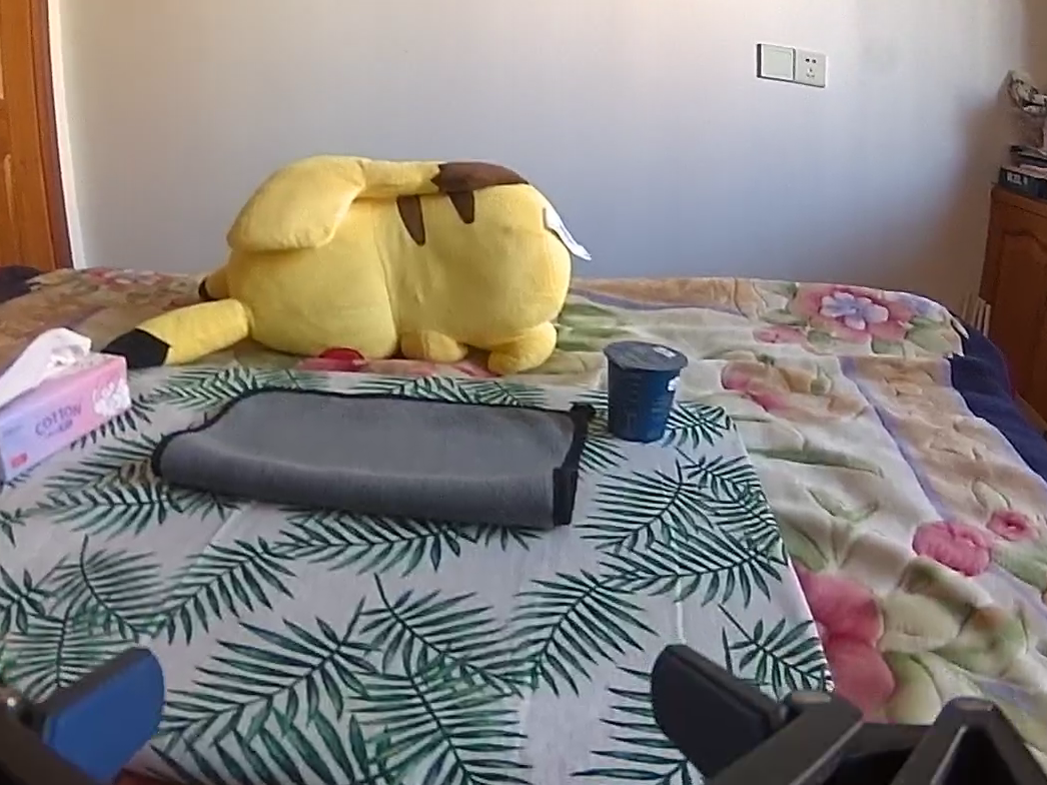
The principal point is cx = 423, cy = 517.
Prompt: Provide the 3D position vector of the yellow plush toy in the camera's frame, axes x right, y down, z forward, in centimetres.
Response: (-3.8, -23.3, 75.4)

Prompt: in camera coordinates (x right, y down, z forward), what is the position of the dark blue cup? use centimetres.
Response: (17.4, -7.9, 53.7)

